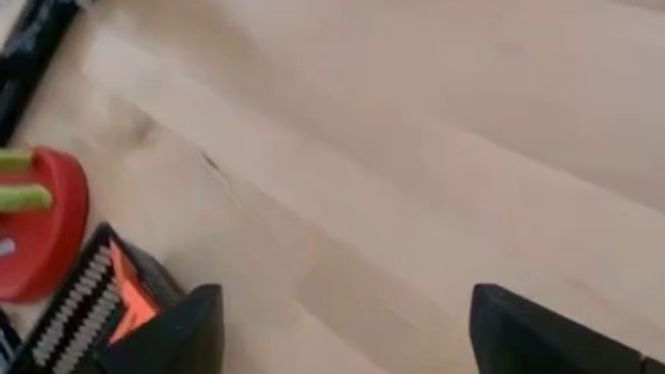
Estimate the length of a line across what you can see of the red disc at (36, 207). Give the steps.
Physical size: about 13.7 cm
Edges: (4, 300), (56, 153)
Apparent size = sqrt((56 - 4)^2 + (300 - 153)^2) = 156 px
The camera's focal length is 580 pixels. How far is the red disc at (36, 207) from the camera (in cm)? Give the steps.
Distance = focal length * physical size / apparent size = 580 * 13.7 / 156 = 50.9 cm
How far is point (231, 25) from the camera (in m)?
0.465
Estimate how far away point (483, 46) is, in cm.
33.7
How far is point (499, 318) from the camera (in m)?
0.093
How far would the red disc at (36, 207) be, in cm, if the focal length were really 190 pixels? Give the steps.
Distance = focal length * physical size / apparent size = 190 * 13.7 / 156 = 16.7 cm
